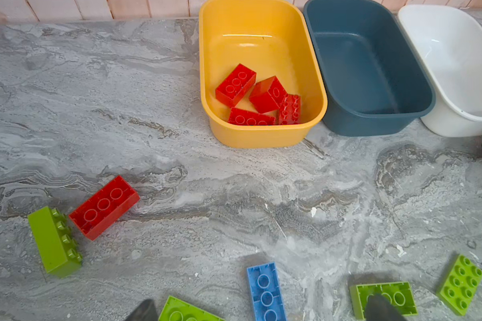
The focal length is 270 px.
> To make the blue lego at <262, 274> bump the green lego at <57, 246> by a sideways shove, should the shove go rightward or leftward, as the camera sees it?
Leftward.
> If things can only be pushed rightward in the camera's view, which of the blue lego at <262, 274> or the red lego at <110, 203> should be pushed to widen the gap between them?
The blue lego.
> To drop the green lego at <57, 246> out of the shot soonest, which way should the camera pan, right or left?
Right.
